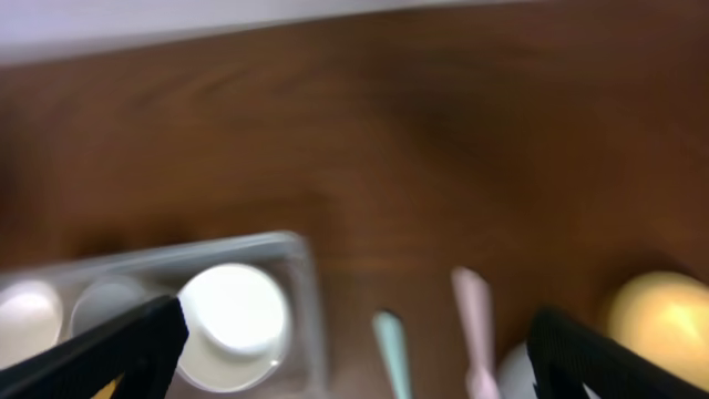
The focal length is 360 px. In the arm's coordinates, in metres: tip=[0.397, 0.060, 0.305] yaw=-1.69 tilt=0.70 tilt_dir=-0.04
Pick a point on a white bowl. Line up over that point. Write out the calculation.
White bowl: at (233, 297)
Spot straight below the gripper: (371, 304)
Offset right in the picture ≈ -0.153 m
Offset up in the picture ≈ 0.006 m
Picture right, in the arm's axes = (cos(yaw), sin(yaw)) = (cos(-1.69), sin(-1.69)) = (-0.119, -0.993)
Picture up, in the arm's axes = (-sin(yaw), cos(yaw)) = (0.993, -0.119)
Move = offset right × picture right + offset up × picture up = -0.153 × (-0.119, -0.993) + 0.006 × (0.993, -0.119) = (0.024, 0.151) m
Target = tip + move = (0.397, 0.060) + (0.024, 0.151) = (0.421, 0.211) m
Distance to move = √(0.024² + 0.151²) = 0.153 m
Already lined up (within 0.02 m)? 0.153 ≥ 0.02, so no
